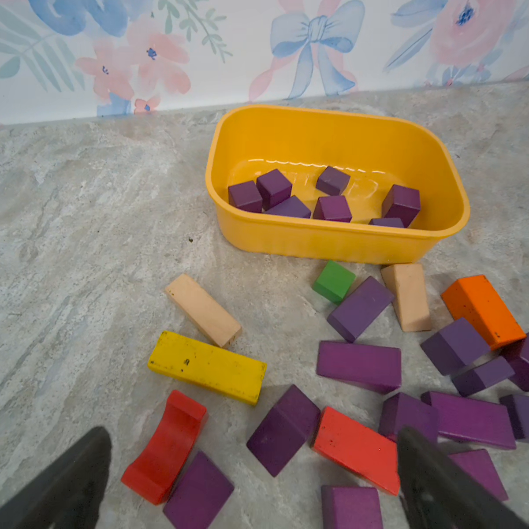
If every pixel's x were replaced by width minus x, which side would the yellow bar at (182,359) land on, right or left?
right
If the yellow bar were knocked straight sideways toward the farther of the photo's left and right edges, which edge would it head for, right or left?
right
